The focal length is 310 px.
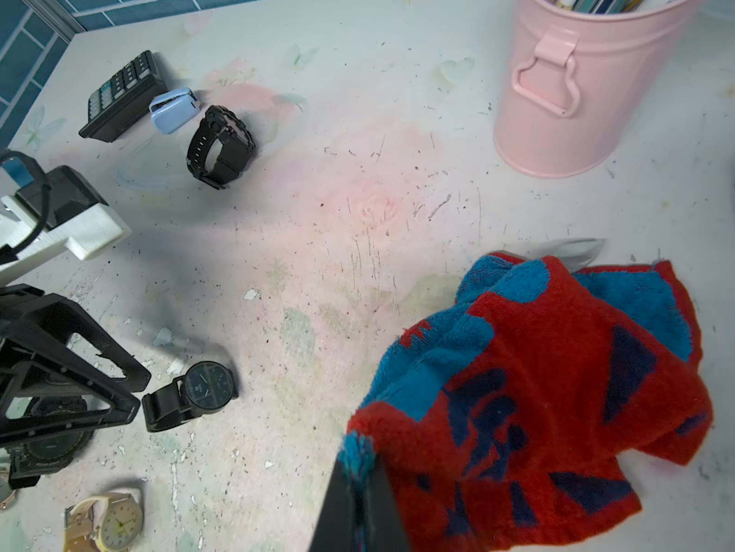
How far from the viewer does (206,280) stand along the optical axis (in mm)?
310

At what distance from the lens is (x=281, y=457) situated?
23.4cm

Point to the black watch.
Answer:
(205, 390)

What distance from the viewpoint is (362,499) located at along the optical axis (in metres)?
0.073

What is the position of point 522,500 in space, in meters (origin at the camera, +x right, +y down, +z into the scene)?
(0.085, 0.116, 0.173)

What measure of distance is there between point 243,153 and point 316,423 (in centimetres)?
26.7

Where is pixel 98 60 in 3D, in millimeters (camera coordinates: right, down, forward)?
(-465, -344, 518)

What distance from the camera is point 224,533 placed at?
0.734ft

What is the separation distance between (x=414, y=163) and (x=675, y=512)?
11.29 inches

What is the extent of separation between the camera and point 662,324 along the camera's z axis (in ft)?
0.672

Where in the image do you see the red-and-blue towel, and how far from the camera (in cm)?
[551,381], 17.3 cm

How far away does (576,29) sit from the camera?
0.567 feet

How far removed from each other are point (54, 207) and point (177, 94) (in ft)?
0.926

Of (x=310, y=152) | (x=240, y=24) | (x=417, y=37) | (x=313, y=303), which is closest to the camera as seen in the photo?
(x=313, y=303)

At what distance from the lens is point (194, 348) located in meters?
0.285

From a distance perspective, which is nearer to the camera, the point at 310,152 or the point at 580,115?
the point at 580,115

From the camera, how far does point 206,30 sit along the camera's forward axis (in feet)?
1.557

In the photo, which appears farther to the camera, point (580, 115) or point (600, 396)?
point (580, 115)

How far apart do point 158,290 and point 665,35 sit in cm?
42.4
